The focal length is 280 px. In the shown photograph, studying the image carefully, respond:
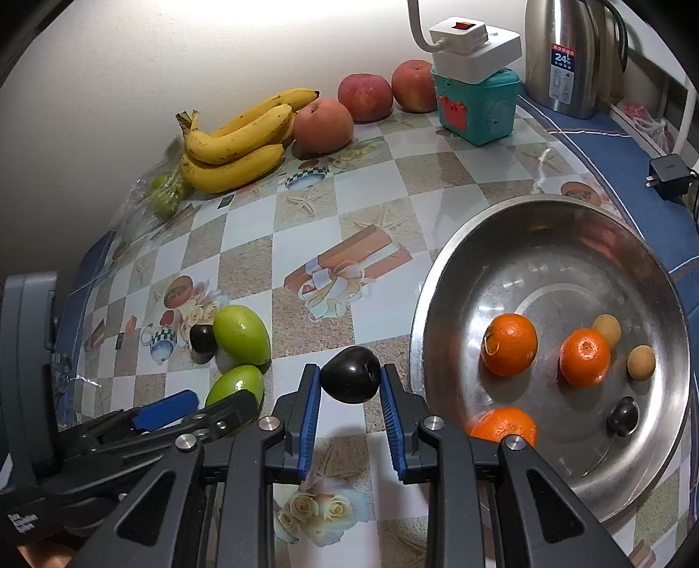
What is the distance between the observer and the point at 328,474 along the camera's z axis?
148 mm

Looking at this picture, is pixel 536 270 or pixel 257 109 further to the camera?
pixel 257 109

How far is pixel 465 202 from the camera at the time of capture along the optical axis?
0.220 m

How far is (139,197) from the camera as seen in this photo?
409 mm

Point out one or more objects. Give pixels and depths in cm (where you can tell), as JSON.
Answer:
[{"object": "teal box", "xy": [478, 107], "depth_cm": 21.1}, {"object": "steel bowl", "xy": [549, 263], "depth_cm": 17.3}, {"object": "steel kettle", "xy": [563, 53]}]

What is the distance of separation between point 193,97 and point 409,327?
1.573 ft

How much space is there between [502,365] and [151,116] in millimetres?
596

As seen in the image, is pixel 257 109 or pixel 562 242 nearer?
pixel 562 242

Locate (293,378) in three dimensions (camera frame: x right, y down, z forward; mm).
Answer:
(-41, 69, 189)

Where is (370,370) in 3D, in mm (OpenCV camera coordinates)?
(9, 36, 111)

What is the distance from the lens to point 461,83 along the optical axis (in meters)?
0.196

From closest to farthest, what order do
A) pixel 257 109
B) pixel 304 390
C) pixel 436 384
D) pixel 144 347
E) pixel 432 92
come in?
pixel 304 390, pixel 436 384, pixel 144 347, pixel 432 92, pixel 257 109

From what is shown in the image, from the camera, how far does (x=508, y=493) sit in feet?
0.154

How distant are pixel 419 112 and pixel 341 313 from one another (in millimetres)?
302

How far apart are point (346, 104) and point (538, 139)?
24.9 centimetres

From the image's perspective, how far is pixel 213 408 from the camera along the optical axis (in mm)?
128

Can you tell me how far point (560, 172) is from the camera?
0.210m

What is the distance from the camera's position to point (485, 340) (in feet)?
0.461
